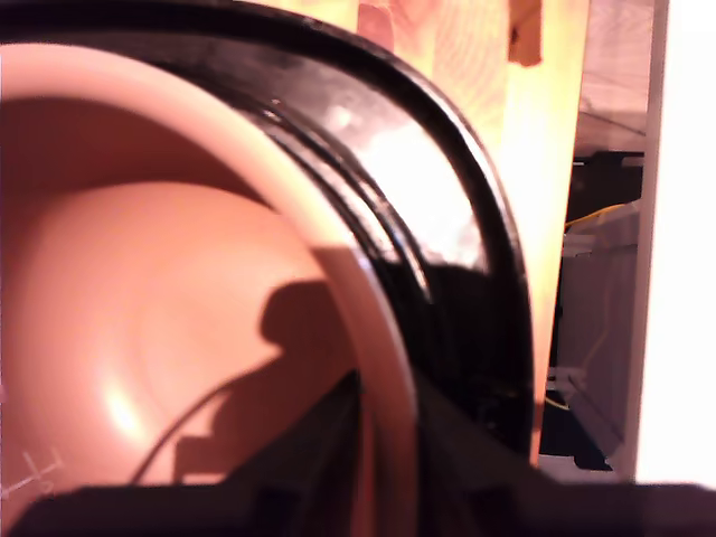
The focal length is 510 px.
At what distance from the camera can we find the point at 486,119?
0.610 ft

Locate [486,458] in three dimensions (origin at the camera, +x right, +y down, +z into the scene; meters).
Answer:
(0.021, 0.032, 0.085)

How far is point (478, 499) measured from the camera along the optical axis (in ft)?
0.232

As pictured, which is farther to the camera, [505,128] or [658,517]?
[505,128]

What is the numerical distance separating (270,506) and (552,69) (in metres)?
0.179

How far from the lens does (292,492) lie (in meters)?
0.076

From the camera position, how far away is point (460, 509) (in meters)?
0.080

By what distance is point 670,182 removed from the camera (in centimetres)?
20.3

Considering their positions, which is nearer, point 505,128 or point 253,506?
point 253,506

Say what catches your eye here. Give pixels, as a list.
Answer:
- pot (168, 313)

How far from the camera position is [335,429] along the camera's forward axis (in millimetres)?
98

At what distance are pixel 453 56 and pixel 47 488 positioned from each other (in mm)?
192

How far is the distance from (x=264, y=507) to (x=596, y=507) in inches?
1.51

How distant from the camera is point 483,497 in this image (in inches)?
2.73

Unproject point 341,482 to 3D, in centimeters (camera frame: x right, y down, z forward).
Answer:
(-0.4, 4.4, 10.3)

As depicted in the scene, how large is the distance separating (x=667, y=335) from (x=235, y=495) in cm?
20.7

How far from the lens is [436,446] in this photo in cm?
9.3
